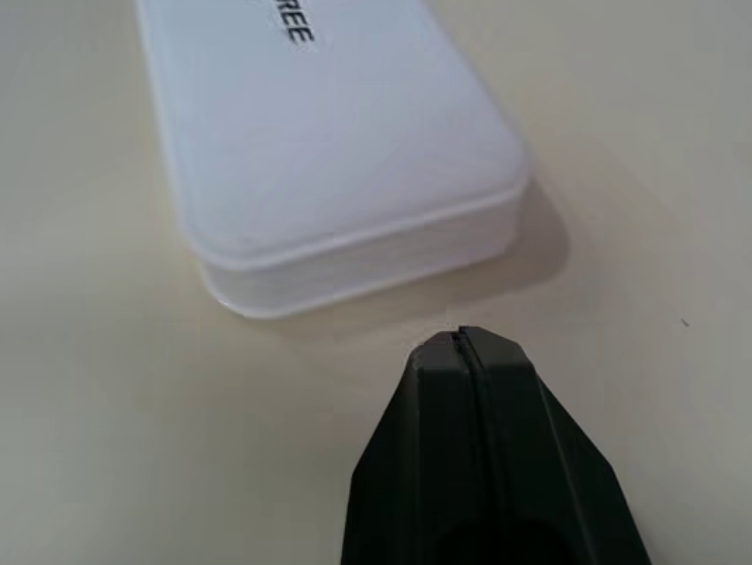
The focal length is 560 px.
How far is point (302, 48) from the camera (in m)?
0.127
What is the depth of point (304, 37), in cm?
12.9
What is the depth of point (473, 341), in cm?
8.5
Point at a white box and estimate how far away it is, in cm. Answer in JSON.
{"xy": [375, 197], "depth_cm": 10.7}
